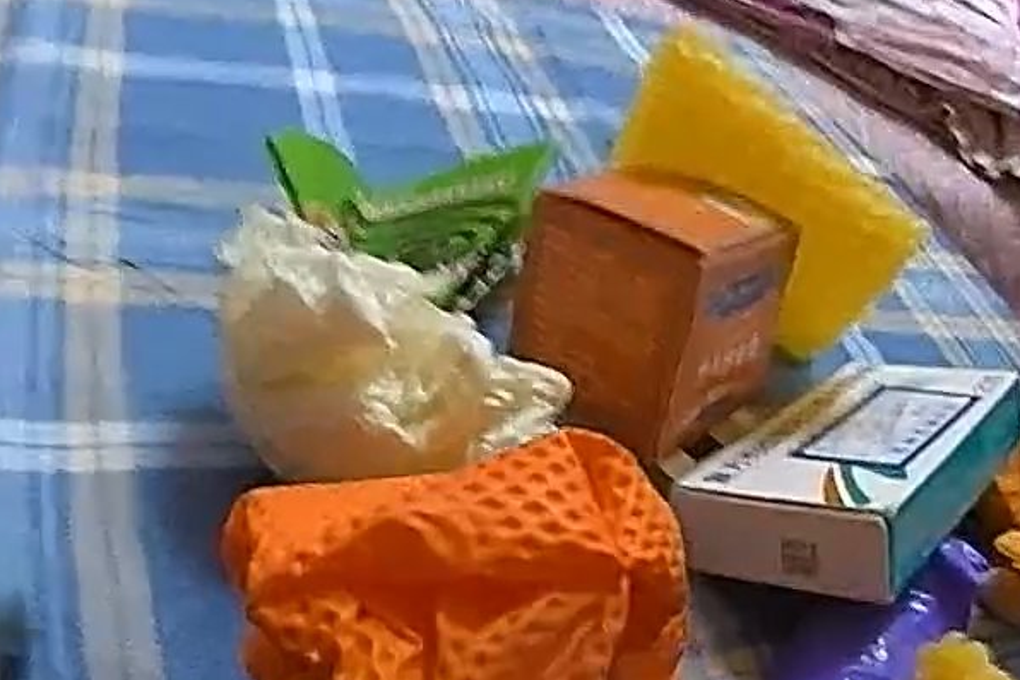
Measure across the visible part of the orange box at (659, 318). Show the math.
Physical size ≈ 5.9 cm
Endpoints: (518, 286), (771, 345)
Size in the image = √((771 − 518)² + (345 − 286)²) = 260 px
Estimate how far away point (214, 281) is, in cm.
23.5
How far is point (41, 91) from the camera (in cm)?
26.9
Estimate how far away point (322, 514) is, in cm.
11.2
